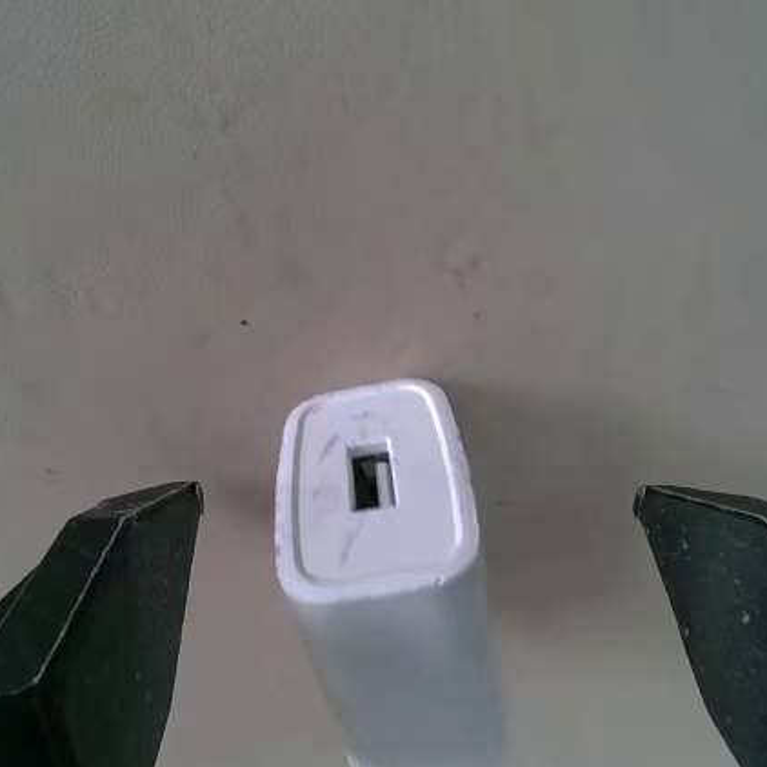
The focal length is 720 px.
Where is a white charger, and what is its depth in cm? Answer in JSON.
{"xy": [377, 527], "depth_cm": 8.9}
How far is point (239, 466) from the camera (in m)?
0.12
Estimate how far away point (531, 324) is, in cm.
11.3
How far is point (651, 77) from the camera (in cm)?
9.3
